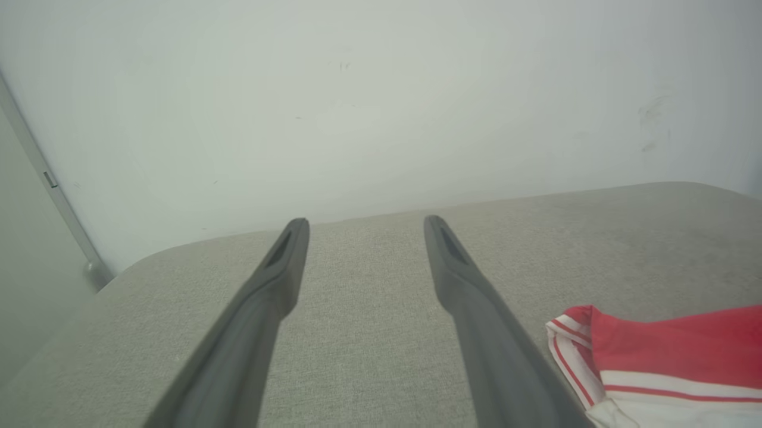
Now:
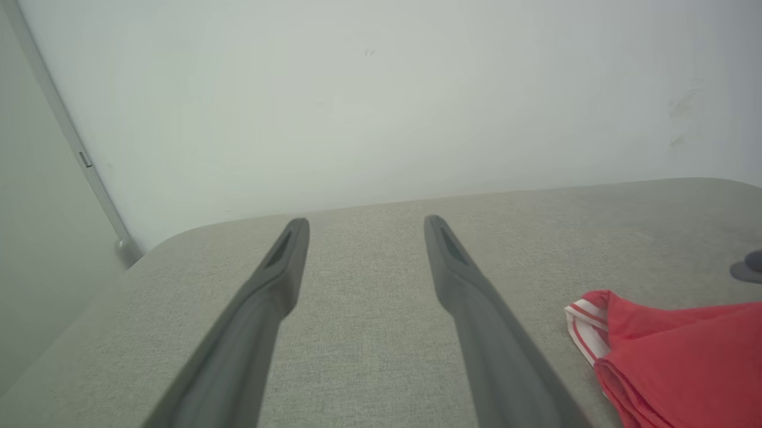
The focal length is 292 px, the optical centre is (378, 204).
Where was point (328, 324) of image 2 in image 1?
[301, 352]
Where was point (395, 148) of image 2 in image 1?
[374, 161]
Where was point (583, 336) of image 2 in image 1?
[563, 353]
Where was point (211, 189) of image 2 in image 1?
[184, 207]
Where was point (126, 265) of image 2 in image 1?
[96, 287]
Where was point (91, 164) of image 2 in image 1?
[57, 185]
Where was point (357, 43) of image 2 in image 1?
[331, 57]
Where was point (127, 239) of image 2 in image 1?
[97, 261]
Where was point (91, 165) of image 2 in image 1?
[57, 185]
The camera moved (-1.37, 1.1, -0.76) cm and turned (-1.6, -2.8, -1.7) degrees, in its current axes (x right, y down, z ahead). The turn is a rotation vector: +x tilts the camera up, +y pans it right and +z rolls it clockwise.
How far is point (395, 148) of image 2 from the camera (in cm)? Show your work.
Same point in image 1: (374, 161)
Lens distortion: small
With the camera's turn undone = (374, 161) rotated by (1.6, 2.8, 1.7) degrees = (390, 153)
Disparity in x = 390 − 395 = -5 px, too small to triangulate
Depth by eye ≈ 68.0 cm
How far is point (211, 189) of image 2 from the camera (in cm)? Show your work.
Same point in image 1: (184, 207)
Lens distortion: small
With the camera's turn undone = (184, 207) rotated by (1.6, 2.8, 1.7) degrees = (204, 194)
Disparity in x = 204 − 211 = -7 px, too small to triangulate
Depth by eye ≈ 71.8 cm
